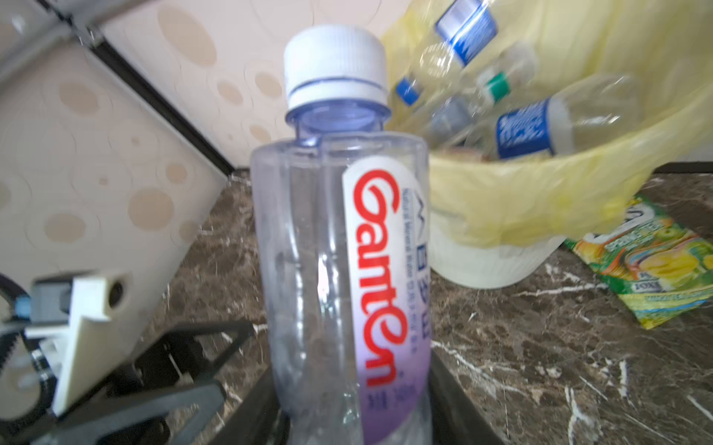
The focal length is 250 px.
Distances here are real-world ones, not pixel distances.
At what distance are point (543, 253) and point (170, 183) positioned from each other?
0.834 meters

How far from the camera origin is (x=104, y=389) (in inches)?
7.49

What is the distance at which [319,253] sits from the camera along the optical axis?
63mm

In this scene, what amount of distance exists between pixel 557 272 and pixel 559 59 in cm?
27.3

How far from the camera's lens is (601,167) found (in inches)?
5.66

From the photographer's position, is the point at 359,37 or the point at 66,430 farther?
the point at 66,430

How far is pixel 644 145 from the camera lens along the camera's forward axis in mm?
135

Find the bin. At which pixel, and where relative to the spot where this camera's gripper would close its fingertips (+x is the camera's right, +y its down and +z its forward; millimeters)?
[485, 265], offset (161, 2, 213)

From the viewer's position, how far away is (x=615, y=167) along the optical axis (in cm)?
14.4

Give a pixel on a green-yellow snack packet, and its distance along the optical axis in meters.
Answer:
[648,265], 0.322 meters

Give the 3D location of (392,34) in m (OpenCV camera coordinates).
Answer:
(0.042, -0.202, 0.289)

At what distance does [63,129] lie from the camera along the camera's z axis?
495 mm

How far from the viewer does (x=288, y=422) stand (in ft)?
0.233

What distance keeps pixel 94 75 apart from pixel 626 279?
100.3cm

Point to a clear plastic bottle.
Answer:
[339,250]

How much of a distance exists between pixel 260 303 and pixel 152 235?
0.379 metres

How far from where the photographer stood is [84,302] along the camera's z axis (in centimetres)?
17.6

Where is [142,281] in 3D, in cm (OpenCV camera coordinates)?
(-54.5, 14.6, 63.4)

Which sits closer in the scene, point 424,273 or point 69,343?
point 424,273

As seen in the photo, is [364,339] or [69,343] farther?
[69,343]
